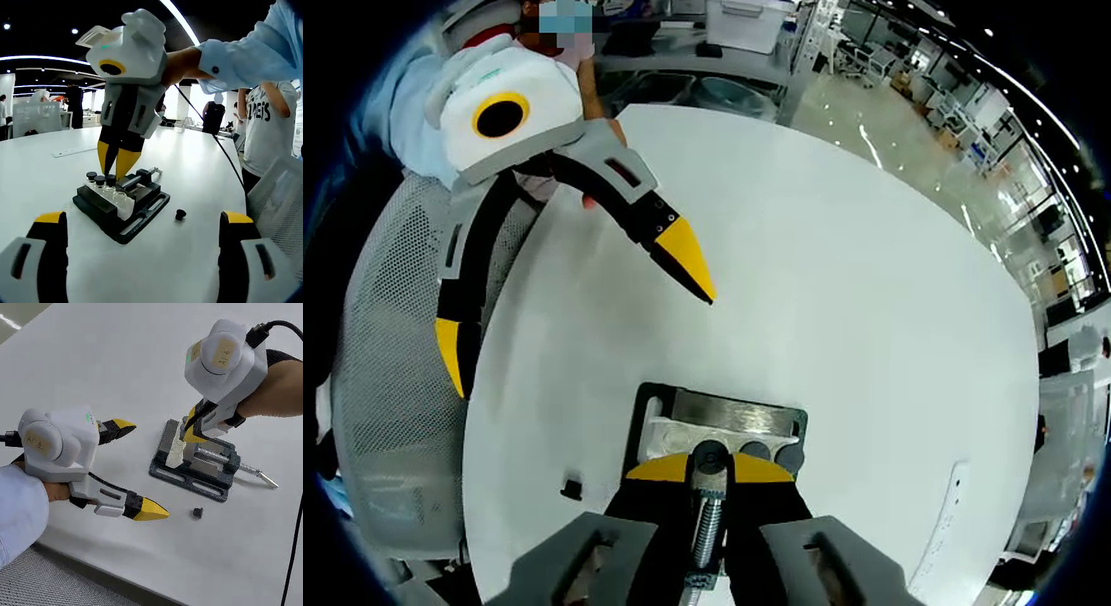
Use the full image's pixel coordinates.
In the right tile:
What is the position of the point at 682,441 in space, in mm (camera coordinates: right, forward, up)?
(-17, 145, -71)

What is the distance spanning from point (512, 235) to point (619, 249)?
0.131 meters

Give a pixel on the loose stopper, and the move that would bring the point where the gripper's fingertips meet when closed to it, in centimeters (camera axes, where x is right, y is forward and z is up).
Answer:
(570, 487), offset (-11.2, 3.1, -6.8)

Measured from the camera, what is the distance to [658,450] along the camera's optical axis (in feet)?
0.471

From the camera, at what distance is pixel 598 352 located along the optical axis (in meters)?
0.201

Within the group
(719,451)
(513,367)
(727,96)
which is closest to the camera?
(719,451)

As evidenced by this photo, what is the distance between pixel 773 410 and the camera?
0.163 m

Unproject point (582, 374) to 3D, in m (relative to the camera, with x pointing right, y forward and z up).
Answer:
(-0.103, 0.195, -0.043)

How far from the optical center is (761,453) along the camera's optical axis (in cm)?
13.3

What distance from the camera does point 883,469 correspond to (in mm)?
195

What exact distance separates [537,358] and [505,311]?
0.207ft

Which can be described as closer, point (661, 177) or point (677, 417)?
point (677, 417)

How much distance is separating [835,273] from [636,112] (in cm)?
36.5

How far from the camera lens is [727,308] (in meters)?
0.224

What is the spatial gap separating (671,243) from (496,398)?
21.2 centimetres

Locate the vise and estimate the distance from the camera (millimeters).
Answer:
(719, 414), 157 millimeters

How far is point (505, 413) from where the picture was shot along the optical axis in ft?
0.572

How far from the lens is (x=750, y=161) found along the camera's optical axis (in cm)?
28.3

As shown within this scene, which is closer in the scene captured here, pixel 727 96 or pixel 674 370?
pixel 674 370
